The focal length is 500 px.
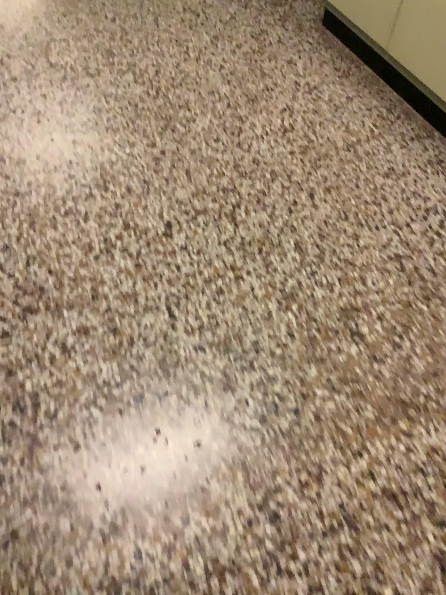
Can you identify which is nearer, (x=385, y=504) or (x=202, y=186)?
(x=385, y=504)

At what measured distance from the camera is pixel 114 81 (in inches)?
89.3

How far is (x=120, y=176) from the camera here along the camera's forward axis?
185cm

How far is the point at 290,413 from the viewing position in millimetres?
1288

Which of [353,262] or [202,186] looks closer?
[353,262]

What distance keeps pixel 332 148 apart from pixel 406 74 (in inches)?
19.9

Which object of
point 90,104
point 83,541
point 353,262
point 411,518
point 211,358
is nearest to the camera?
point 83,541

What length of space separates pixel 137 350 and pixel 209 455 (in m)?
0.36

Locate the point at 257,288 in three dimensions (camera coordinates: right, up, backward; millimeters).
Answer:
(111, 10, -1547)

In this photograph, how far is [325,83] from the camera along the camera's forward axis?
236 centimetres

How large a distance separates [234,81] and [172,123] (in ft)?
1.50

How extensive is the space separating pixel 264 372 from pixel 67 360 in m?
0.54

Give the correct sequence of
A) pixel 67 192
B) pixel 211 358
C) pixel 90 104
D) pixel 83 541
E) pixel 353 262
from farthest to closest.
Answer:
pixel 90 104 → pixel 67 192 → pixel 353 262 → pixel 211 358 → pixel 83 541

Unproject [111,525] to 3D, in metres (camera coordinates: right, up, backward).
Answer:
(-0.24, -0.51, -1.09)

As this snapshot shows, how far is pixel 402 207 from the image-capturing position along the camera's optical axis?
1.83 metres

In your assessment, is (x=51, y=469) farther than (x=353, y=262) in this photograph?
No

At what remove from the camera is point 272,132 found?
209 centimetres

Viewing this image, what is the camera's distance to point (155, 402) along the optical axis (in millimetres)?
1286

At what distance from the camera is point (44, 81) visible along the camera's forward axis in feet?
7.34

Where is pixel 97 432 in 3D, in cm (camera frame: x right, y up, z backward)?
(-31, -35, -123)

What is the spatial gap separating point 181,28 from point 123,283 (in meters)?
1.76

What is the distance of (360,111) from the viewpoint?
2.23 m

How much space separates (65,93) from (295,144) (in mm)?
1036
